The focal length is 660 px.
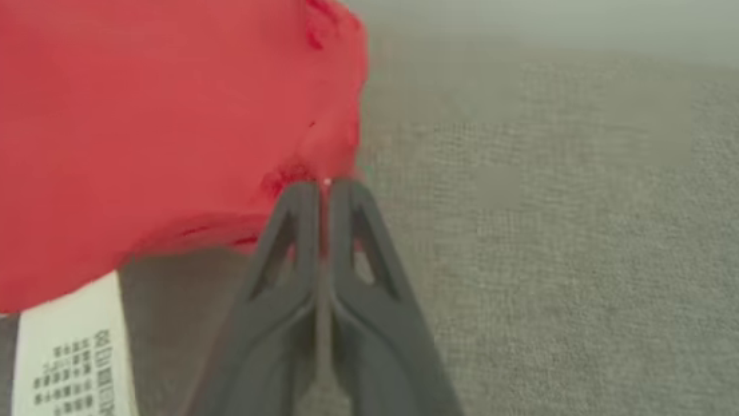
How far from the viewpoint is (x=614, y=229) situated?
243 millimetres

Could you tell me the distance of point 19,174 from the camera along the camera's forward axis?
0.22m

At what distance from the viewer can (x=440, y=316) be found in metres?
0.21

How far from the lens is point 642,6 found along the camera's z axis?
1.445 ft

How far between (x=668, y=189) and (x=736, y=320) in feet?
0.19

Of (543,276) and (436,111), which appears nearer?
(543,276)

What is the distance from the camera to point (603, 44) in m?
0.47

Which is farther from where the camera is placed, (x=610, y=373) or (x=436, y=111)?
(x=436, y=111)

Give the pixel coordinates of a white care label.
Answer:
(74, 380)

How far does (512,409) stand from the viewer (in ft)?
0.63

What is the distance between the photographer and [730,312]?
0.23 metres

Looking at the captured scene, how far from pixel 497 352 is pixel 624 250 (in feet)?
0.22

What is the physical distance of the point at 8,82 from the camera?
0.796 feet

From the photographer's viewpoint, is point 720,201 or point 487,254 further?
point 720,201

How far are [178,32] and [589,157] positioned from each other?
17.1 centimetres

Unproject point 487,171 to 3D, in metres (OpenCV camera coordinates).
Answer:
(0.045, -0.014, 0.254)

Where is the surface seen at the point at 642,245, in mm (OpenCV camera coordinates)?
(98, 13, 240)

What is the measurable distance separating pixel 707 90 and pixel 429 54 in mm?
137
